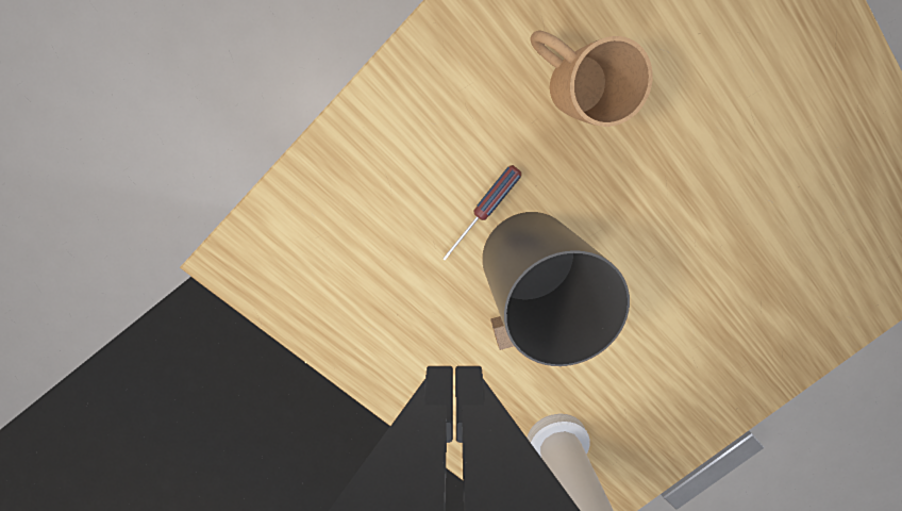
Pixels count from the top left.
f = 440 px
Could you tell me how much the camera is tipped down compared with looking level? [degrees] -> ~70°
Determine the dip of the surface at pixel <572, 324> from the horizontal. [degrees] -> ~89°
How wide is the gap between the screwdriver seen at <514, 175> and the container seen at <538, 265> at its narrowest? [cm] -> ~1.9 cm
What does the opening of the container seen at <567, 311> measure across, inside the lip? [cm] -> ~11.6 cm
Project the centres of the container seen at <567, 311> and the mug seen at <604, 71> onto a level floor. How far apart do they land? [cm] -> ~20.8 cm
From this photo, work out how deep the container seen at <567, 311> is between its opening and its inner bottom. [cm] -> ~14.7 cm
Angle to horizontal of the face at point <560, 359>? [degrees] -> ~88°
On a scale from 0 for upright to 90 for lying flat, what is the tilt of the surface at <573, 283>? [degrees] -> ~1°
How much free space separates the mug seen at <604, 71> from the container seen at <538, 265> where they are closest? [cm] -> ~10.9 cm
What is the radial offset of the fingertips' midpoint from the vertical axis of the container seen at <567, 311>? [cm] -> ~16.0 cm
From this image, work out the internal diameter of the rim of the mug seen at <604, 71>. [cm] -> ~7.1 cm
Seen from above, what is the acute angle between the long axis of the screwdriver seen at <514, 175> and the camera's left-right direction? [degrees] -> ~52°
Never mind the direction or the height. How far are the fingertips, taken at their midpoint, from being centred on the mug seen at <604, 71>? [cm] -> ~20.2 cm
